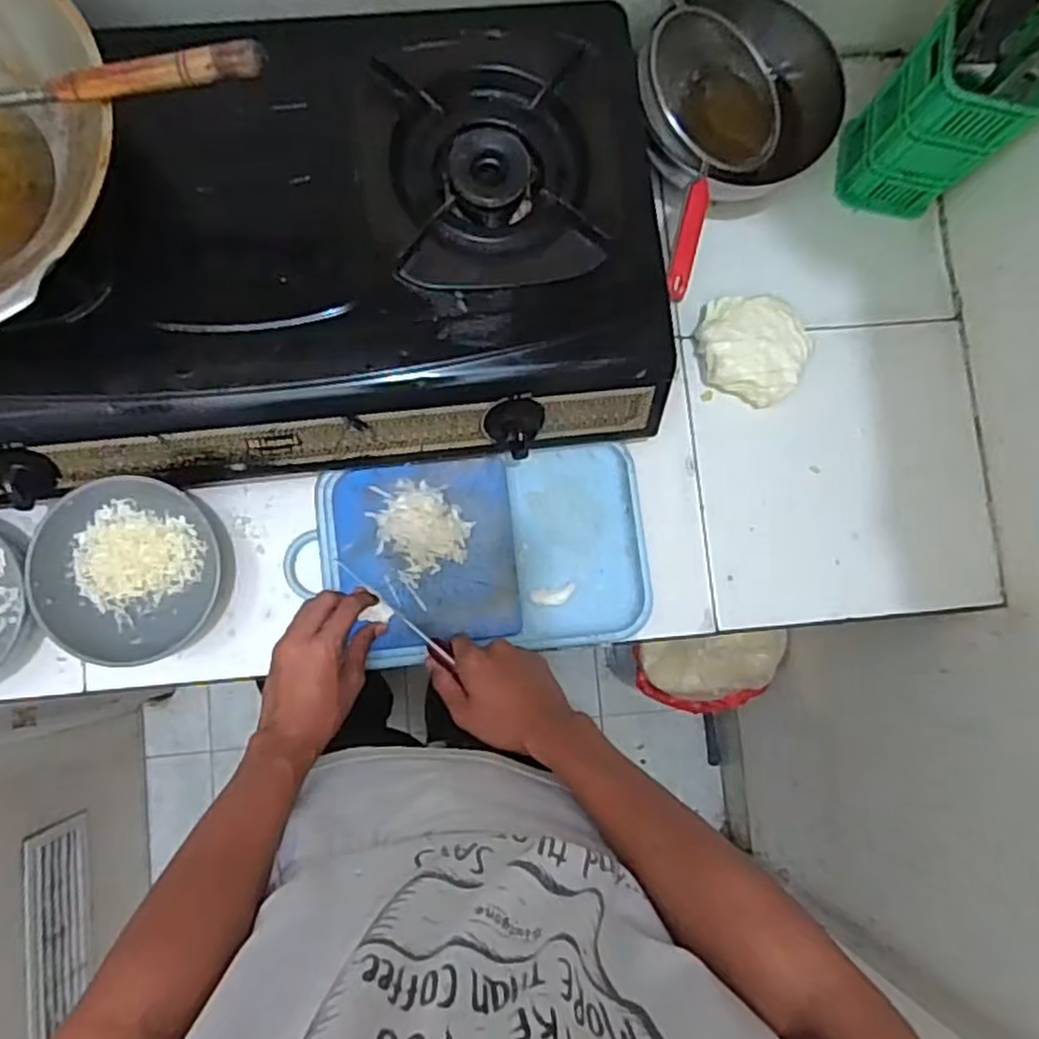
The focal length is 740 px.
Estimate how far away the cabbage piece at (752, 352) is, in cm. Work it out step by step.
Edges: (694, 350), (812, 350)
Real size ≈ 11.8 cm
Size in the image = 812 − 694 = 118 px
Depth = focal length × real size / size in the image = 740 × 11.8 / 118 = 74.0 cm
